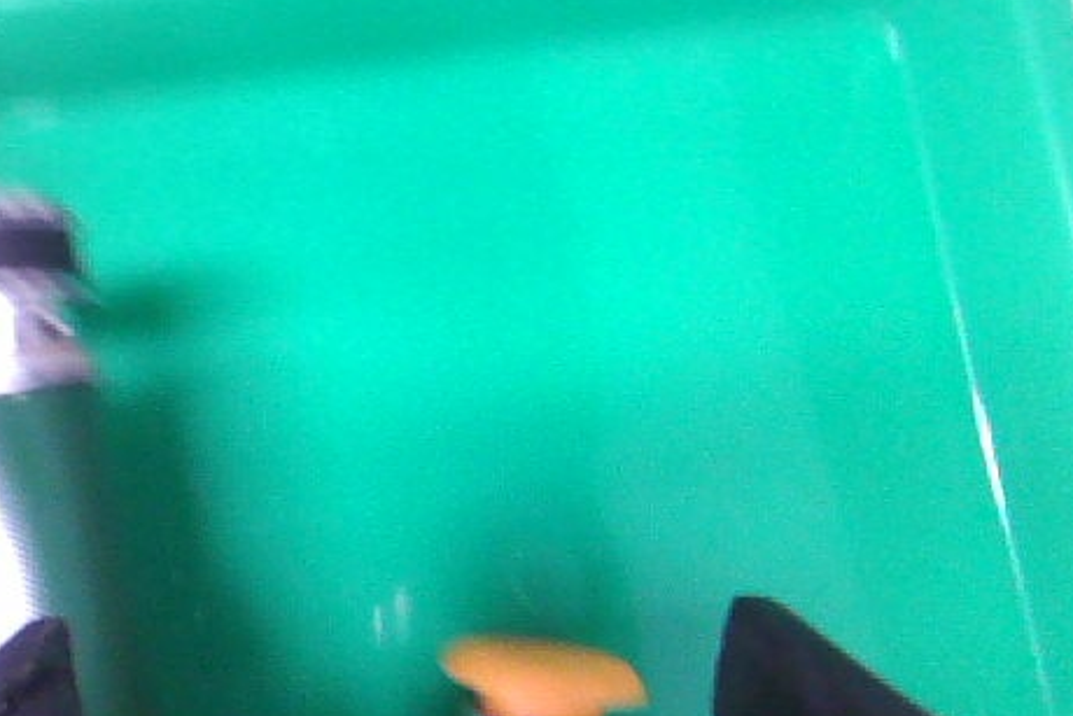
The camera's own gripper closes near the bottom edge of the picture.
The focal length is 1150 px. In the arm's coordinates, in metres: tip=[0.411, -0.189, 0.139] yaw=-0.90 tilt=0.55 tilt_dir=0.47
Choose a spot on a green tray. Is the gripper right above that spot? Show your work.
Green tray: pixel (593, 264)
Spot straight below the gripper: (345, 645)
Offset right in the image ≈ 0.057 m
Offset up in the image ≈ 0.083 m
Image right, in the arm's axes = (cos(yaw), sin(yaw)) = (cos(-0.90), sin(-0.90)) = (0.622, -0.783)
Image up, in the arm's axes = (-sin(yaw), cos(yaw)) = (0.783, 0.622)
Move = offset right × image right + offset up × image up = 0.057 × (0.622, -0.783) + 0.083 × (0.783, 0.622) = (0.100, 0.007) m
Goal = tip + move = (0.411, -0.189) + (0.100, 0.007) = (0.511, -0.182) m
Distance to move = √(0.100² + 0.007²) = 0.100 m
Lined up (within 0.02 m)? 0.100 ≥ 0.02, so no
